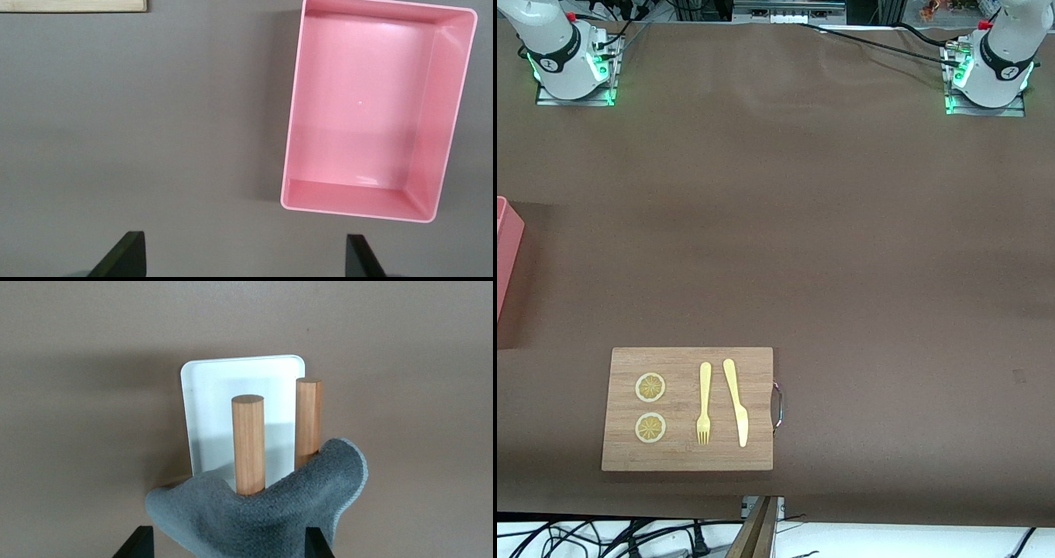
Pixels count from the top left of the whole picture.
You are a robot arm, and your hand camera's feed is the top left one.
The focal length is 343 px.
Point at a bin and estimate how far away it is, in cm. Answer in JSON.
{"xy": [375, 110], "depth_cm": 59.3}
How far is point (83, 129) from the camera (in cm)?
61.5
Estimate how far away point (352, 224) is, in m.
0.64
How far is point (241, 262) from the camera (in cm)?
65.8
